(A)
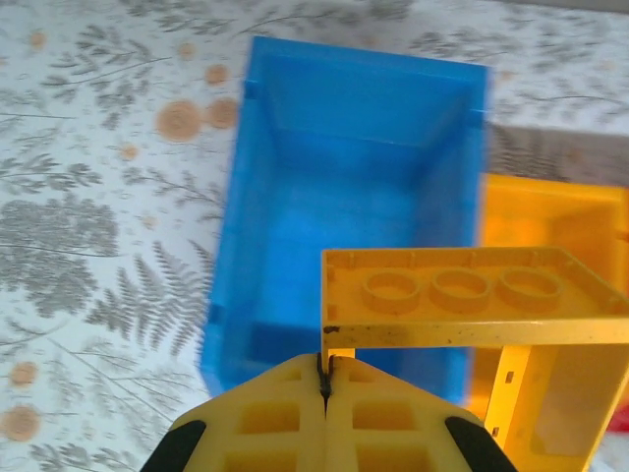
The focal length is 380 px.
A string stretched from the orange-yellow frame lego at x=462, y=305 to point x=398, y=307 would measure 0.6 inches.
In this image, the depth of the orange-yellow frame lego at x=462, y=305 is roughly 3.6 inches.
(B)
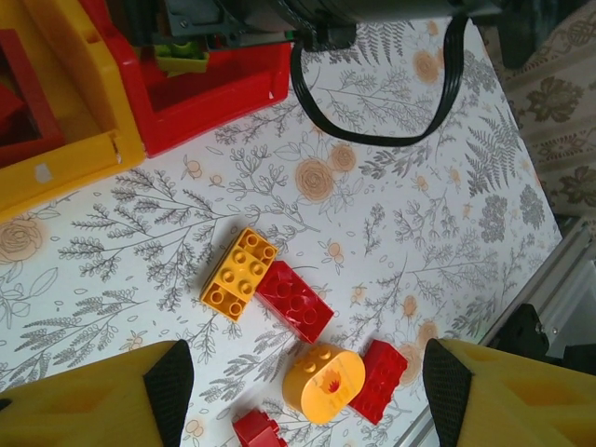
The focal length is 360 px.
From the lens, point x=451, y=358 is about 3.1 inches away.
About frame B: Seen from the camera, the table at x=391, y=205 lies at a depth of 14.6 inches.
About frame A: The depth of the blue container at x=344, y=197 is 13.3 inches.
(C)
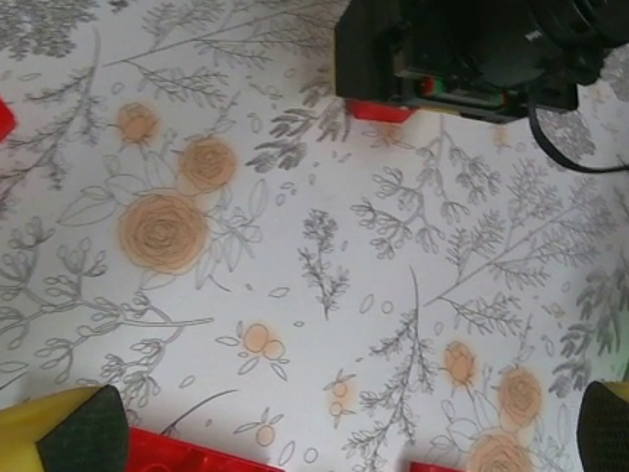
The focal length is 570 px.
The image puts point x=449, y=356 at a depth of 11.6 inches.
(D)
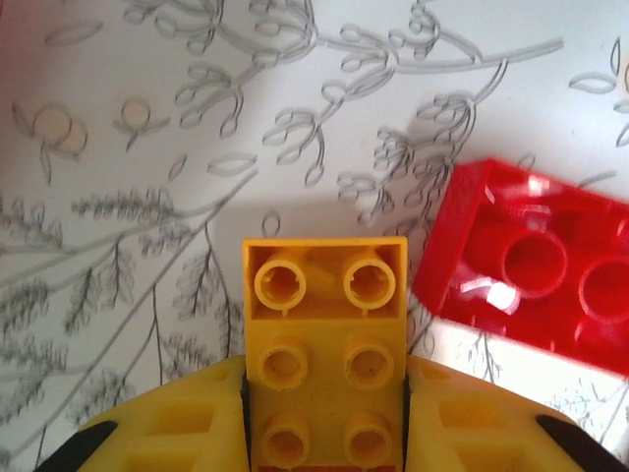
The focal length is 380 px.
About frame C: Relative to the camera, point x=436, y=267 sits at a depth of 12.1 inches.
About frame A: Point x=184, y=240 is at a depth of 13.1 inches.
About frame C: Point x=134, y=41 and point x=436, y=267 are 7.8 inches apart.
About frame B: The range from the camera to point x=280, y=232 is 12.0 inches.
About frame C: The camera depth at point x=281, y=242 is 11.2 inches.
